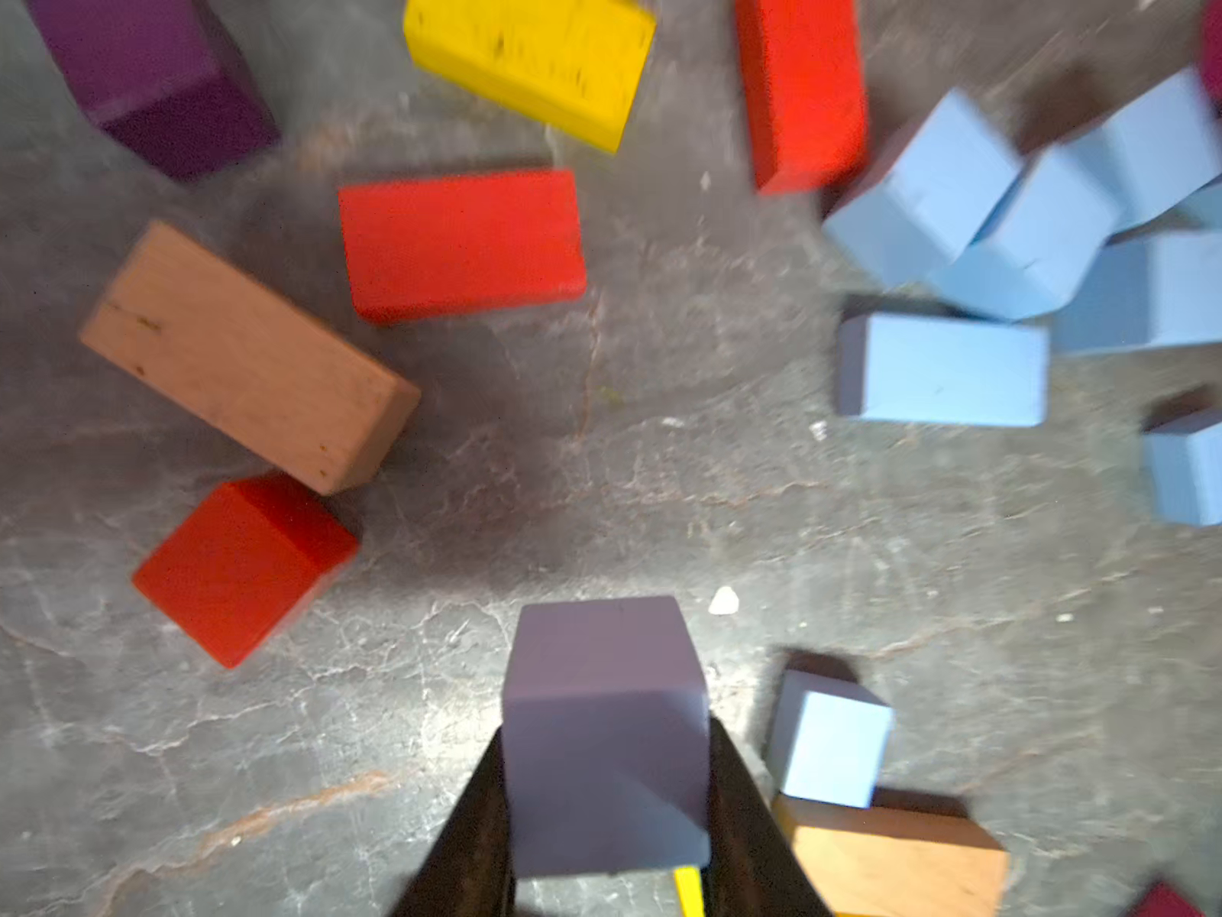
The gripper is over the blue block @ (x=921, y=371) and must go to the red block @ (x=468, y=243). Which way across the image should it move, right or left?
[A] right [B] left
[B]
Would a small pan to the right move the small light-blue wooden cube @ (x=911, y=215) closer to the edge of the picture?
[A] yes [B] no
[B]
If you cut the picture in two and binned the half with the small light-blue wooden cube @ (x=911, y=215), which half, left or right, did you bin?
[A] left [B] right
[B]
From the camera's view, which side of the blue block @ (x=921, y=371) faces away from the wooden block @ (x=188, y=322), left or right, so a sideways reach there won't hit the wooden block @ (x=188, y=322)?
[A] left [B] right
[B]
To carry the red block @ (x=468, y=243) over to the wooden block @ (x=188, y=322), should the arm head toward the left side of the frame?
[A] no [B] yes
[B]
